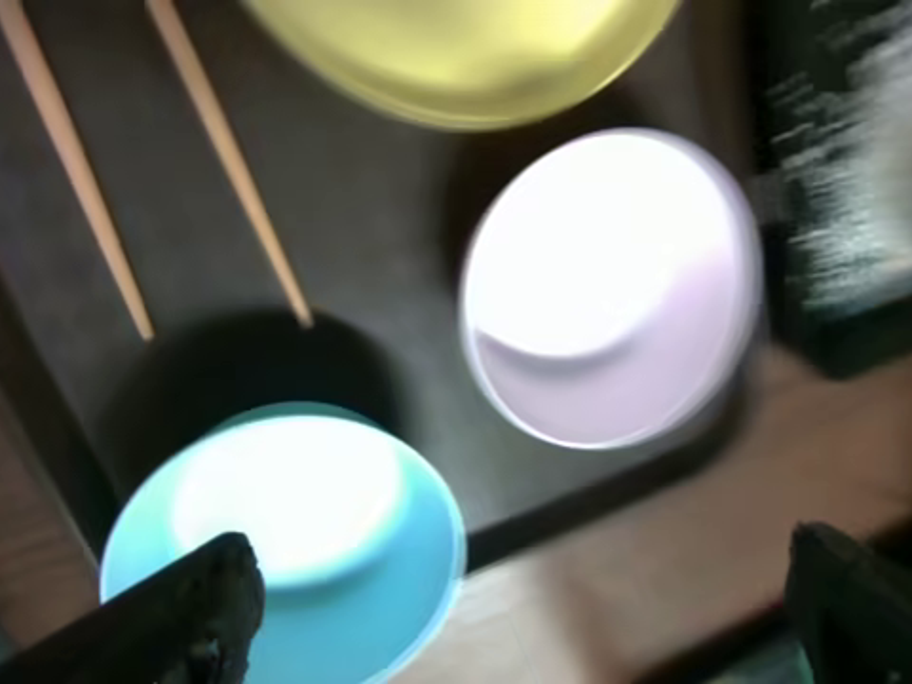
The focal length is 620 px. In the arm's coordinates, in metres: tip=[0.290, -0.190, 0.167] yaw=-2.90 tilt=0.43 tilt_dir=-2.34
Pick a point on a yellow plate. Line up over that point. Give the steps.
Yellow plate: pixel (468, 65)
Spot straight below the gripper: (360, 334)
Gap right in the picture ≈ 0.044 m
Gap up in the picture ≈ 0.102 m
Picture right, in the arm's axes = (cos(yaw), sin(yaw)) = (cos(-2.90), sin(-2.90)) = (-0.971, -0.239)
Picture up, in the arm's axes = (-sin(yaw), cos(yaw)) = (0.239, -0.971)
Move = gap right × picture right + gap up × picture up = 0.044 × (-0.971, -0.239) + 0.102 × (0.239, -0.971) = (-0.018, -0.110) m
New position = tip + move = (0.290, -0.190) + (-0.018, -0.110) = (0.272, -0.300) m
Distance to move = √((-0.018)² + (-0.110)²) = 0.111 m
Already lined up (within 0.02 m)? 0.111 ≥ 0.02, so no
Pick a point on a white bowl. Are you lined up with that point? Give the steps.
White bowl: pixel (612, 303)
Spot straight below the gripper: (360, 334)
Gap right in the picture ≈ 0.111 m
Gap up in the picture ≈ 0.008 m
Picture right, in the arm's axes = (cos(yaw), sin(yaw)) = (cos(-2.90), sin(-2.90)) = (-0.971, -0.239)
Picture up, in the arm's axes = (-sin(yaw), cos(yaw)) = (0.239, -0.971)
Move = gap right × picture right + gap up × picture up = 0.111 × (-0.971, -0.239) + 0.008 × (0.239, -0.971) = (-0.106, -0.034) m
New position = tip + move = (0.290, -0.190) + (-0.106, -0.034) = (0.184, -0.224) m
Distance to move = √((-0.106)² + (-0.034)²) = 0.111 m
Lined up (within 0.02 m)? 0.111 ≥ 0.02, so no
